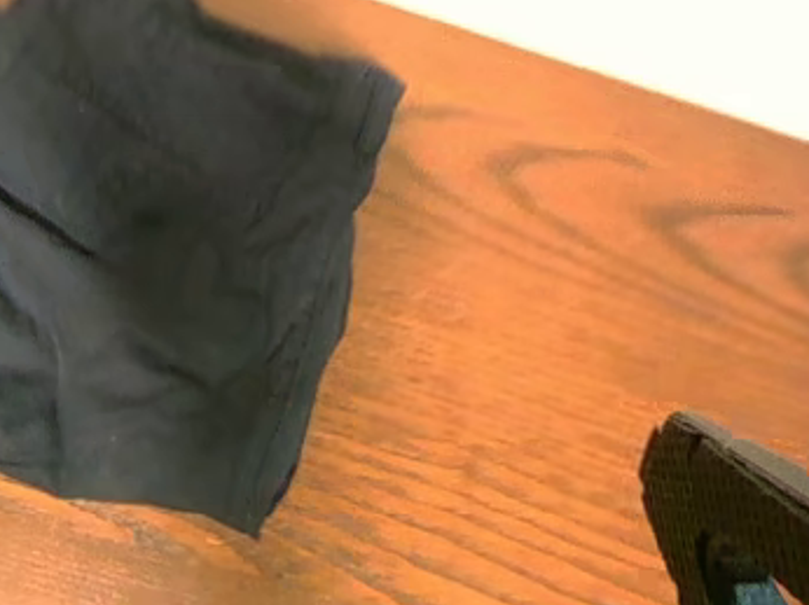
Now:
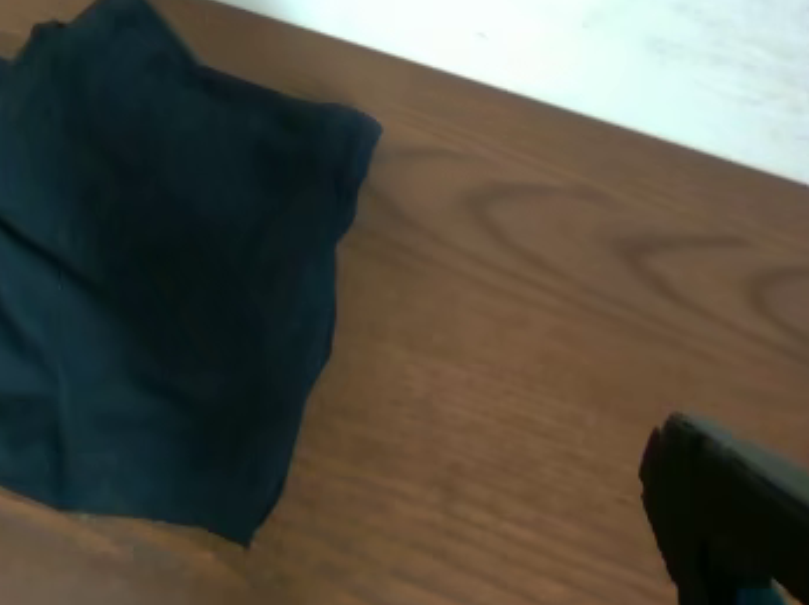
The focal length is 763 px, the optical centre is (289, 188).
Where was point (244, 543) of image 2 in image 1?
[253, 531]
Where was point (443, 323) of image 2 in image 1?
[465, 295]
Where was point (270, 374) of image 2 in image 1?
[282, 351]
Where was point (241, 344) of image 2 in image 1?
[252, 318]
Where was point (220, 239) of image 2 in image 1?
[229, 204]
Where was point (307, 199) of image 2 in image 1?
[323, 162]
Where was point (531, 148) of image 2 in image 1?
[562, 108]
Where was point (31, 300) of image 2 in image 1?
[24, 269]
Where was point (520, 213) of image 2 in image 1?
[548, 178]
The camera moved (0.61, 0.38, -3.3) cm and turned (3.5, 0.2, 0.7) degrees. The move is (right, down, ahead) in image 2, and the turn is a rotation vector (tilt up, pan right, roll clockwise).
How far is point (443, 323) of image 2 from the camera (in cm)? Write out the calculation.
Same point in image 1: (465, 295)
Lens distortion: small
Corrected for the turn = (465, 295) rotated by (-3.5, -0.2, -0.7) degrees = (466, 341)
Disparity in x = 466 - 443 = 23 px
Pixels from centre = 466 - 289 = 177 px
Depth = (focal length * move right - pixels from centre * move ahead) / disparity = (763 * 0.61 - 177 * (-3.3)) / 23 = (465.43 - (-584.1)) / 23 = 1049.53 / 23 = 45.6 cm
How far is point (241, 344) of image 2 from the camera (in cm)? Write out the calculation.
Same point in image 1: (252, 318)
Lens distortion: small
Corrected for the turn = (252, 318) rotated by (-3.5, -0.2, -0.7) degrees = (251, 367)
Disparity in y = 367 - 344 = 23 px
Pixels from centre = 367 - 188 = 179 px
Depth = (focal length * move down - pixels from centre * move ahead) / disparity = (763 * 0.38 - 179 * (-3.3)) / 23 = (289.94 - (-590.7)) / 23 = 880.64 / 23 = 38.3 cm
